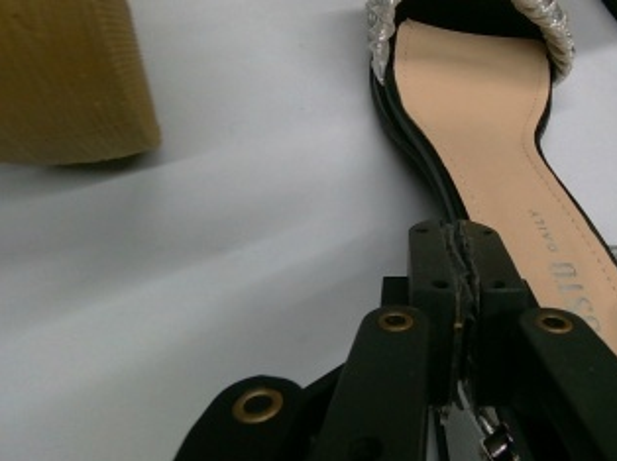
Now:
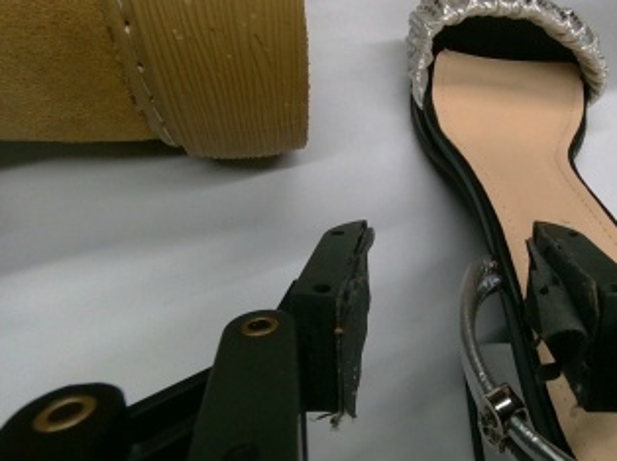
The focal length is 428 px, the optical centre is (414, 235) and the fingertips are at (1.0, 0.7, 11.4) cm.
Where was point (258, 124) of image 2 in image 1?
[63, 129]
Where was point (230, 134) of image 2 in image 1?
[29, 142]
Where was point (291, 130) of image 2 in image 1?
[119, 133]
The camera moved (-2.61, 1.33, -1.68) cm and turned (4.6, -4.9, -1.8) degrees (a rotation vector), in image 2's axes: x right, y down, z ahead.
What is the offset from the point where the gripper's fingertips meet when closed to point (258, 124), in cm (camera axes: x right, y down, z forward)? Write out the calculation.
Same point in image 1: (63, 129)
Lens distortion: small
Corrected for the turn = (63, 129) rotated by (-4.6, 4.9, 1.8) degrees = (128, 161)
Shift in x = 128 - 258 = -130 px
Pixels from centre = 128 - 414 = -286 px
Depth = (focal length * move right - pixels from centre * move ahead) / shift = (428 * (-2.61) - (-286) * (-1.68)) / (-130) = (-1117.08 - 480.48) / (-130) = -1597.56 / (-130) = 12.3 cm
Right of the camera = (x - centre x) * depth / focal length = (258 - 414) * 12.3 / 428 = -4.5 cm
Down from the camera = (y - centre y) * depth / focal length = (124 - 235) * 12.3 / 428 = -3.2 cm
Offset = (right, down, depth) - fingertips = (-4.5, -3.2, 12.3) - (1.0, 0.7, 11.4) = (-5.5, -3.9, 0.9) cm
Between the fingers? no
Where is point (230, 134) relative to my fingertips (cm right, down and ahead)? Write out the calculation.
Same point in image 1: (29, 142)
Lens distortion: small
Corrected for the turn = (29, 142) rotated by (-4.6, 4.9, 1.8) degrees = (98, 172)
Shift in x = 98 - 230 = -132 px
Pixels from centre = 98 - 414 = -316 px
Depth = (focal length * move right - pixels from centre * move ahead) / shift = (428 * (-2.61) - (-316) * (-1.68)) / (-132) = (-1117.08 - 530.88) / (-132) = -1647.96 / (-132) = 12.5 cm
Right of the camera = (x - centre x) * depth / focal length = (230 - 414) * 12.5 / 428 = -5.4 cm
Down from the camera = (y - centre y) * depth / focal length = (134 - 235) * 12.5 / 428 = -2.9 cm
Offset = (right, down, depth) - fingertips = (-5.4, -2.9, 12.5) - (1.0, 0.7, 11.4) = (-6.4, -3.6, 1.1) cm
Between the fingers? no
